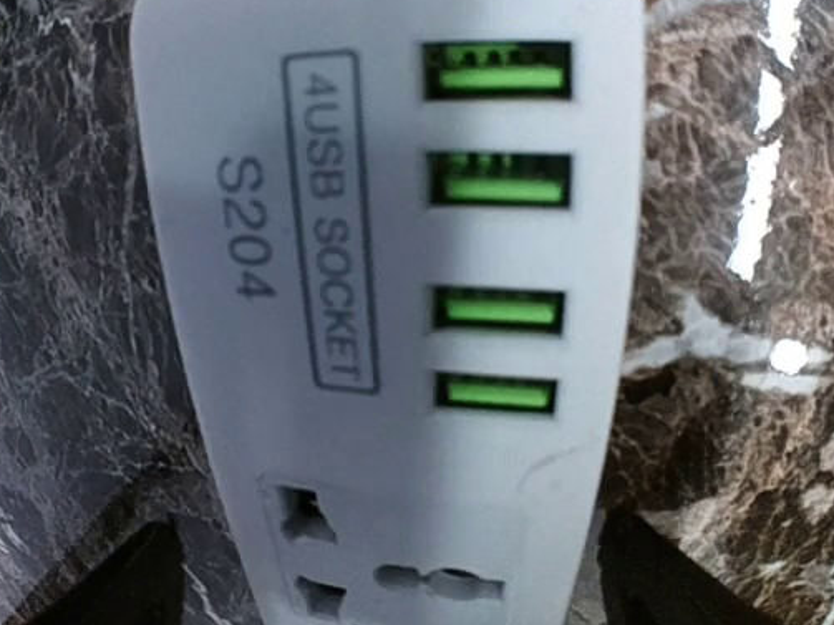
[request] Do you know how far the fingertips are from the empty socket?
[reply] 3.0 centimetres
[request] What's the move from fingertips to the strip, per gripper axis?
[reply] 0.2 centimetres to the left, 6.4 centimetres up, 1.5 centimetres back
